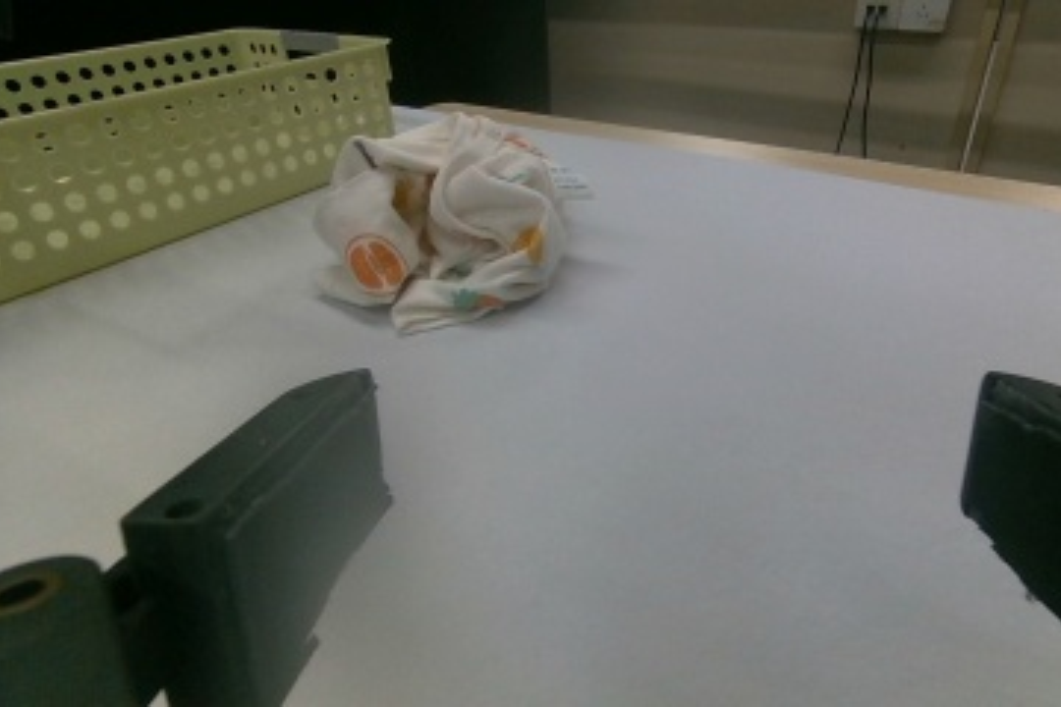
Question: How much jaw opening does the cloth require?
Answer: Close to 11.4 cm.

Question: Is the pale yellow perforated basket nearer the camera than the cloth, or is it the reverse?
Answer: The cloth sits closer.

